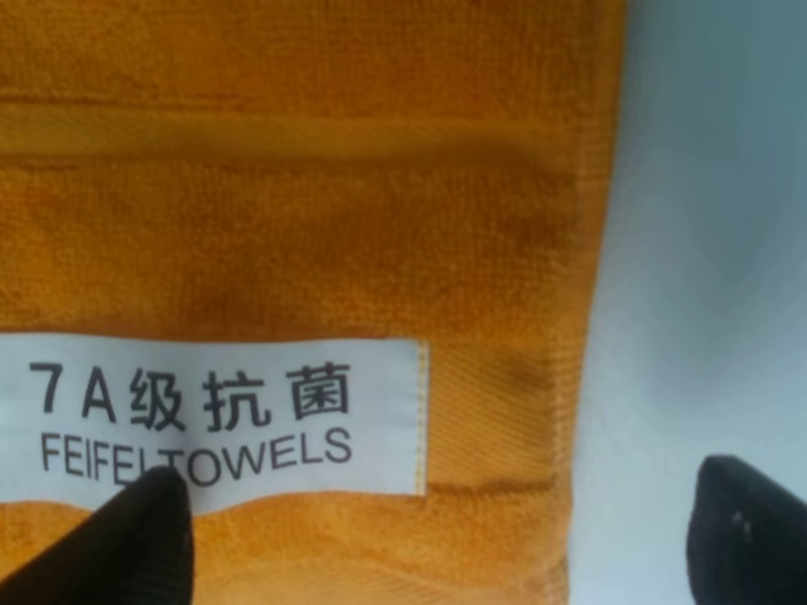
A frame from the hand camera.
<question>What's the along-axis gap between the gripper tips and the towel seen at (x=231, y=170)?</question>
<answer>0.024 m</answer>
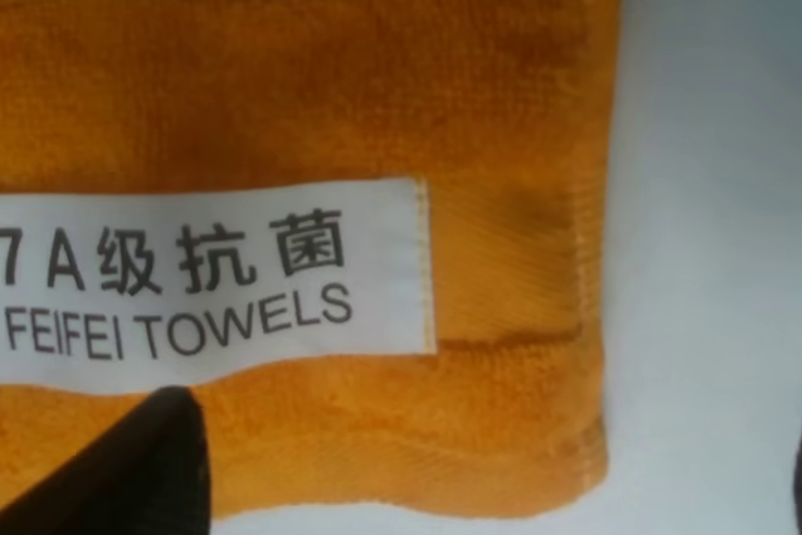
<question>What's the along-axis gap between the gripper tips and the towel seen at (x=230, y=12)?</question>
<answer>0.031 m</answer>
